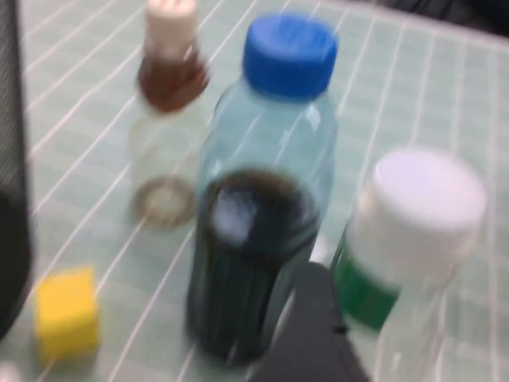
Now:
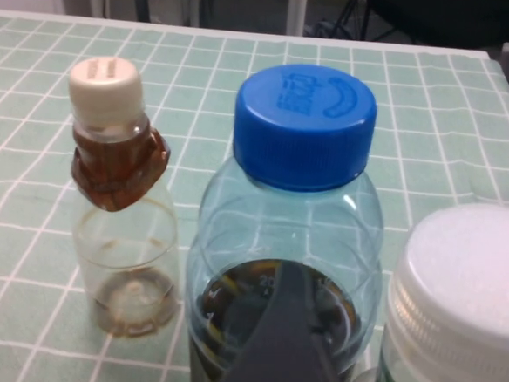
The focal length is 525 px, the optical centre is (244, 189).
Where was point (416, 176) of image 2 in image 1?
[426, 145]
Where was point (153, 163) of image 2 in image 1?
[196, 83]
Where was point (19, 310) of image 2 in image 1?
[81, 184]
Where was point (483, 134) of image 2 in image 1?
[500, 120]
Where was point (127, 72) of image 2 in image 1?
[188, 7]
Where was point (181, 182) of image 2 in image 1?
hidden
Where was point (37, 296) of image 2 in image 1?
[95, 177]
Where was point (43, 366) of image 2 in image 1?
[92, 226]
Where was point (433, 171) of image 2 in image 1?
[443, 143]
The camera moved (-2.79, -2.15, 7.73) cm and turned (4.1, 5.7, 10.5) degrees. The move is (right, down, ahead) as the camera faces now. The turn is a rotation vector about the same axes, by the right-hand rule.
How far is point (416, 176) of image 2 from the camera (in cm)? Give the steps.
Match in image 1: (426, 145)
Lens distortion: small
With the camera's turn undone = (426, 145) rotated by (-4.1, -5.7, -10.5) degrees = (362, 157)
Parallax in x = 362 - 416 = -54 px
Pixels from centre = 362 - 244 = 118 px
Depth = (focal length * move right - pixels from centre * move ahead) / parallax = (525 * (-2.79) - 118 * 7.73) / (-54) = (-1464.75 - 912.14) / (-54) = -2376.89 / (-54) = 44.0 cm
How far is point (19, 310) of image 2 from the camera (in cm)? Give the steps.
Match in image 1: (81, 184)
Lens distortion: small
With the camera's turn undone = (81, 184) rotated by (-4.1, -5.7, -10.5) degrees = (27, 258)
Parallax in y = 258 - 310 = -52 px
Pixels from centre = 258 - 189 = 69 px
Depth = (focal length * move down - pixels from centre * move ahead) / parallax = (525 * (-2.15) - 69 * 7.73) / (-52) = (-1128.75 - 533.37) / (-52) = -1662.12 / (-52) = 32.0 cm
